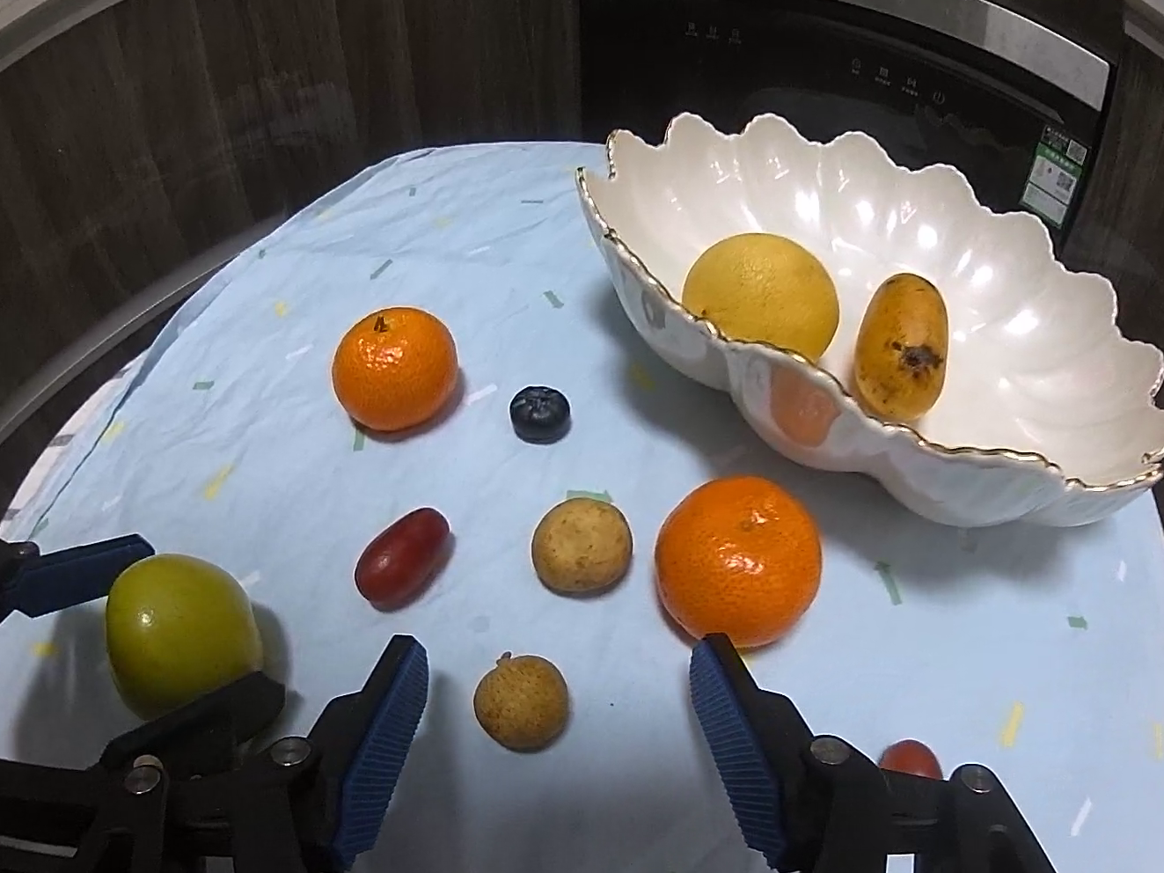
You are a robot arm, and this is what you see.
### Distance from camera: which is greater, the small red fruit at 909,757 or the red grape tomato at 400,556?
red grape tomato

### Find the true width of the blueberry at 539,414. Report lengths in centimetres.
2

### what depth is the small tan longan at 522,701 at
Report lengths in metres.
0.12

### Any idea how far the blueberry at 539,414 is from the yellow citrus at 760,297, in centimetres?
8

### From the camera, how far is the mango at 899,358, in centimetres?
15

